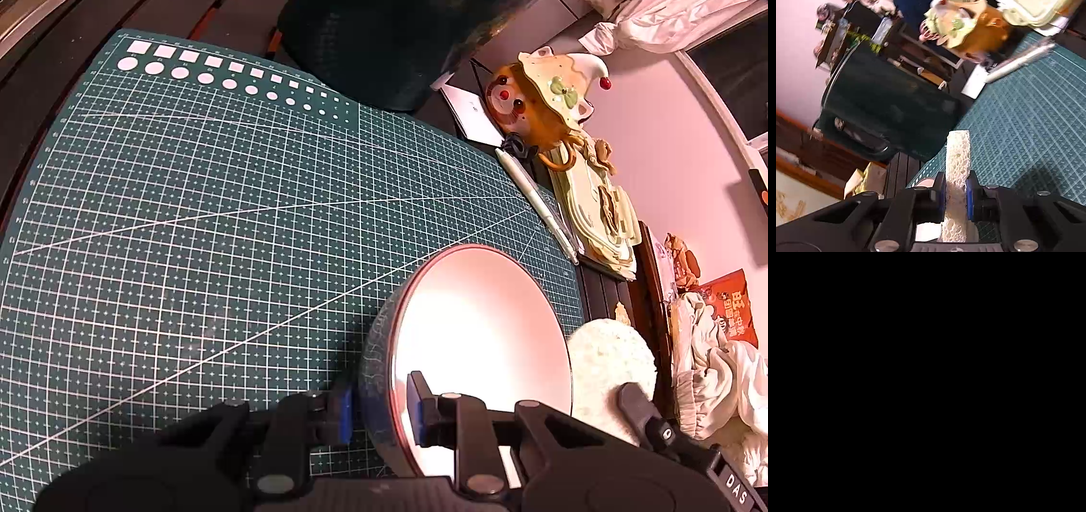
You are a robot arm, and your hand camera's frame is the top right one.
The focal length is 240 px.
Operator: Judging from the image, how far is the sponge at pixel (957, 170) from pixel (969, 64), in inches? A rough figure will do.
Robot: The distance is about 16 in.
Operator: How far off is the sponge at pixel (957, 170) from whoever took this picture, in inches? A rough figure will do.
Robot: That's 5 in.
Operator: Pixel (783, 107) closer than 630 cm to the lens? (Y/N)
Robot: Y
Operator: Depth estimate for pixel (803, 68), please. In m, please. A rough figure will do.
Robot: Around 2.36 m.
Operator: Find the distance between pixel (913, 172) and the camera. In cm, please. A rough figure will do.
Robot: I'd estimate 50 cm.
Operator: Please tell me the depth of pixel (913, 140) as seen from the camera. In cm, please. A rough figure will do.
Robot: 43 cm.
